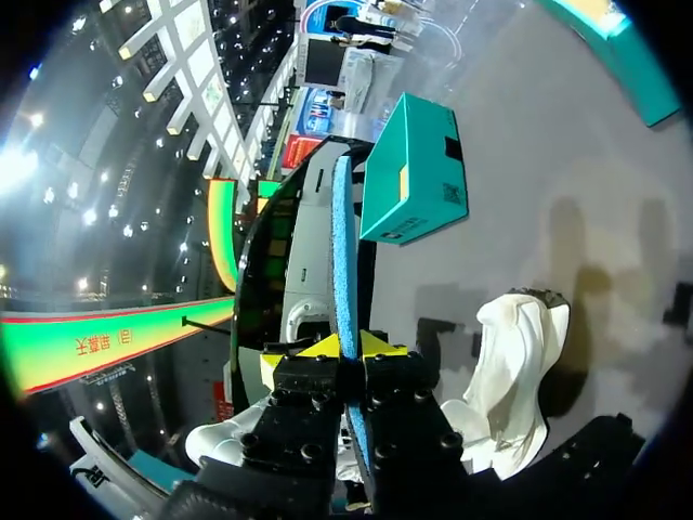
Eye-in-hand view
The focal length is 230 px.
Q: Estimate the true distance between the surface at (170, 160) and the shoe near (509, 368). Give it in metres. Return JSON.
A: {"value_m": 6.63}
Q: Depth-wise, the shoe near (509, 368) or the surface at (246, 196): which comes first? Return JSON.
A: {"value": "shoe near (509, 368)"}
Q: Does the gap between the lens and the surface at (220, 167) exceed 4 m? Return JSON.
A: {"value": true}
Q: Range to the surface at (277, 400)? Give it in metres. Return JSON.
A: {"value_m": 0.07}
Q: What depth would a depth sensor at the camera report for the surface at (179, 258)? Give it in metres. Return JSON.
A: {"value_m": 5.01}
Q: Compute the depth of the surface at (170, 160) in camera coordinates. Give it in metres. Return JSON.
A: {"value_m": 4.15}
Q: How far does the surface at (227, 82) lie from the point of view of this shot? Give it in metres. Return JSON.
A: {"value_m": 5.18}
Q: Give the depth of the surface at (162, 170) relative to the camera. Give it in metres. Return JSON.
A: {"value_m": 3.99}
